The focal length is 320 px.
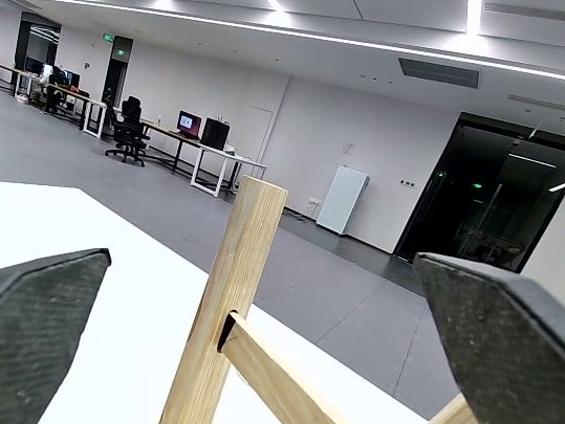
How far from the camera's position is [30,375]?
60 mm

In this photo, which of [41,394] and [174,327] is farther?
[174,327]

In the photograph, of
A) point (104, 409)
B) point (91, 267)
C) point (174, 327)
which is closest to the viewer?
point (91, 267)

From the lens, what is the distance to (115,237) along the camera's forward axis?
0.60 metres

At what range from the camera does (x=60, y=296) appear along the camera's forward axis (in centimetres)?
7.0

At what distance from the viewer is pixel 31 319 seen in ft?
0.20

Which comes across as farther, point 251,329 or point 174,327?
point 174,327

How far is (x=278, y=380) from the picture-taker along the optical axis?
17.2 centimetres

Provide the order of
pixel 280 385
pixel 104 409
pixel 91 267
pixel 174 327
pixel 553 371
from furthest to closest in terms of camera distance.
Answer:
pixel 174 327, pixel 104 409, pixel 280 385, pixel 91 267, pixel 553 371

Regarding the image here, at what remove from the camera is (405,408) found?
0.42 metres

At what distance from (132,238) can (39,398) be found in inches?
24.31

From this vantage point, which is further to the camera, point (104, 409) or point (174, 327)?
point (174, 327)

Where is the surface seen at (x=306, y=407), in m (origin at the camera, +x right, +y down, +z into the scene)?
(0.013, 0.101, 0.158)

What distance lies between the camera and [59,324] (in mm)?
70

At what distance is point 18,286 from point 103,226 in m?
0.65

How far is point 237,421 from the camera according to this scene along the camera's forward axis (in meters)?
0.29

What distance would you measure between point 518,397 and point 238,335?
0.532ft

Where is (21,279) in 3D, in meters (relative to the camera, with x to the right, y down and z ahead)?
(-0.051, 0.013, 0.059)

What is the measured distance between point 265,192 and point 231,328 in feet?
0.30

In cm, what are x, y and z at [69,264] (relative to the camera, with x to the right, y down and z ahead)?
(-5.1, 1.3, 7.4)

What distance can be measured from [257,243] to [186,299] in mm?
313

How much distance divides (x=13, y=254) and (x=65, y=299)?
0.47 m

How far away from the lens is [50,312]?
67mm
